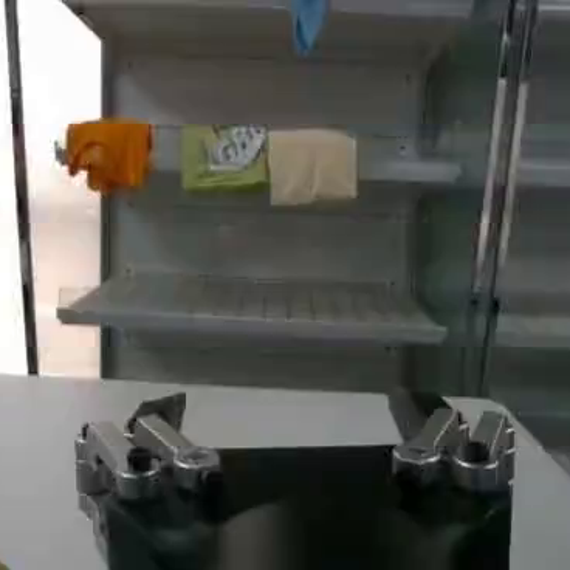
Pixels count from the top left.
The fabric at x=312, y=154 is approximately 18.7 centimeters in width.
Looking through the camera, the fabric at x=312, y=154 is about 110.4 centimeters away.
